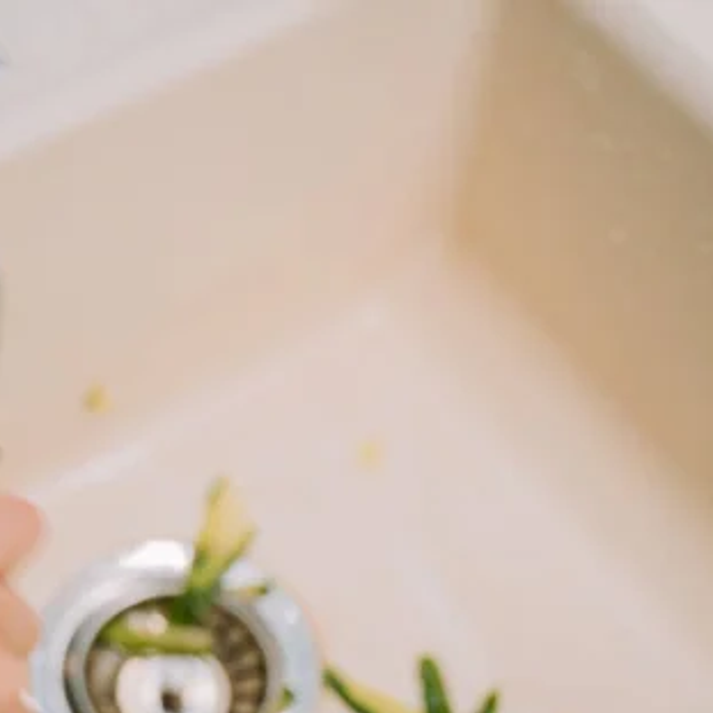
If I'm looking through this camera, how far away is the drain strainer?
91.3cm.

I'd like the distance from the camera to point (363, 317).
99.7cm.

What distance separates point (278, 294) from the drain strainer seen at (170, 686)?
18.1cm.

What is the distance between the camera and point (278, 294)?
97.2cm.

What's the z-distance of point (638, 209) from the camera?
86.8cm.

